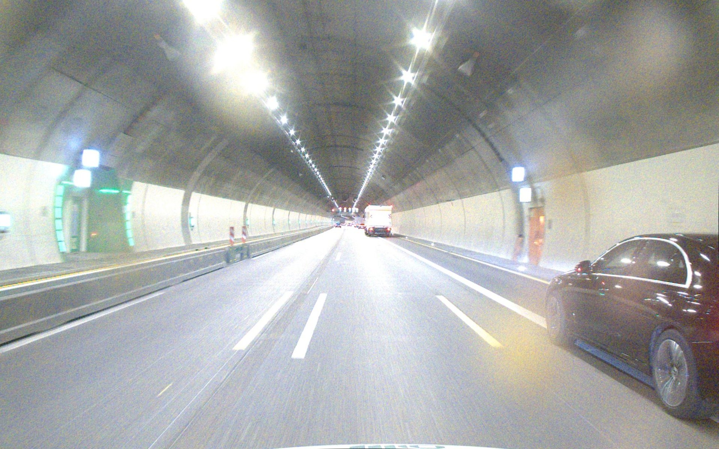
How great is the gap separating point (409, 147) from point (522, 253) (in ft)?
60.9

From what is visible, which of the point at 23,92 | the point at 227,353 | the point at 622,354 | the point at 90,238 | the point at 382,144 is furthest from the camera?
the point at 382,144

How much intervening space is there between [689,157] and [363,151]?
4434cm

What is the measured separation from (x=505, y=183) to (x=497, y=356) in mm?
20562

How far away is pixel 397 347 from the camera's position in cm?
753

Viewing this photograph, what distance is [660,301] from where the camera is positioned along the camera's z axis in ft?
17.4

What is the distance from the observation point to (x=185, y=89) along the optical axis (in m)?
23.7

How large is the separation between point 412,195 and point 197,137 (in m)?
34.6

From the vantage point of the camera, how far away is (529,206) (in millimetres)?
24291

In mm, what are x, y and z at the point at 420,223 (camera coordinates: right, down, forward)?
(5732, 281, 62705)

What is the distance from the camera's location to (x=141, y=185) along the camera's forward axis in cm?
2715

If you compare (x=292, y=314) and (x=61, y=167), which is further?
(x=61, y=167)

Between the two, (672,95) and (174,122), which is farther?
(174,122)

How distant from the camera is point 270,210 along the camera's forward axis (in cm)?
7154

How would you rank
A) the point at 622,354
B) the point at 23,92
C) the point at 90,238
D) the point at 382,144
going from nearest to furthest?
the point at 622,354 → the point at 23,92 → the point at 90,238 → the point at 382,144

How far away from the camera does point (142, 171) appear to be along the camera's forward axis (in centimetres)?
2656

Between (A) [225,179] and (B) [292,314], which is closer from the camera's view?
(B) [292,314]

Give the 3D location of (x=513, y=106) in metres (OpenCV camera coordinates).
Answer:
(4.97, -3.65, 20.22)

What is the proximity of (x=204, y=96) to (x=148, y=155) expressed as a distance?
3.48m

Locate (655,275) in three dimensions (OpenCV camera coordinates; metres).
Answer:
(2.76, 0.49, 5.77)

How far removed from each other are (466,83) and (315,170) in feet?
167

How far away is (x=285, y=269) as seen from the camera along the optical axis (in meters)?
19.4

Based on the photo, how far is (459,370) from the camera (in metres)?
6.51
